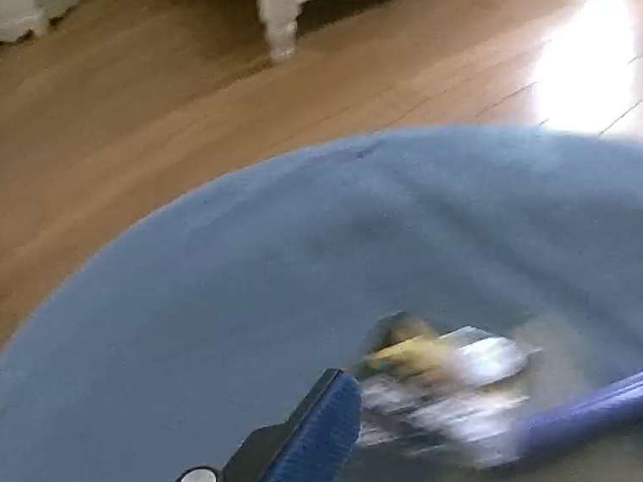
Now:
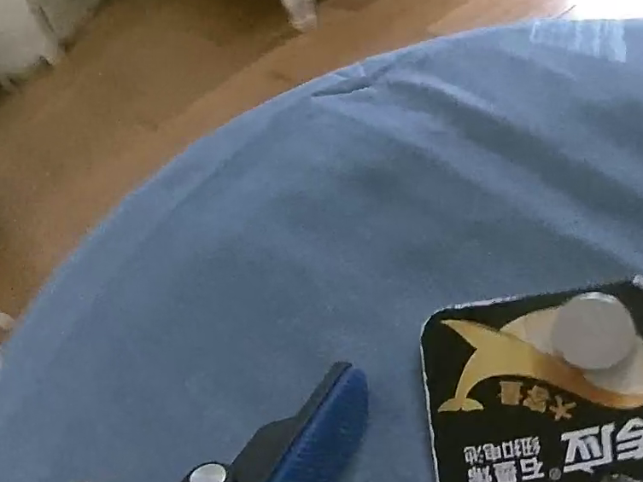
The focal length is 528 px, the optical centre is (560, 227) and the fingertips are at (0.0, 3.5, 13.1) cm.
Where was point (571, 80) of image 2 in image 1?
[508, 178]
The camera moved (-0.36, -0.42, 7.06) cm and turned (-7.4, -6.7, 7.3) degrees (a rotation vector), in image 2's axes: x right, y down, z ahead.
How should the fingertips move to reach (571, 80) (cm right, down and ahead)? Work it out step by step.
Match in image 1: (508, 178)
Lens distortion: too large to triangulate
Estimated depth ≈ 17.6 cm
Right of the camera = (x − centre x) × depth / focal length = (571 − 560) × 17.6 / 528 = 0.4 cm
Down from the camera = (y − centre y) × depth / focal length = (80 − 227) × 17.6 / 528 = -4.9 cm
Offset = (right, down, depth) − fingertips = (0.4, -4.9, 17.6) − (0.0, 3.5, 13.1) = (0.4, -8.4, 4.5) cm
Between the fingers? no
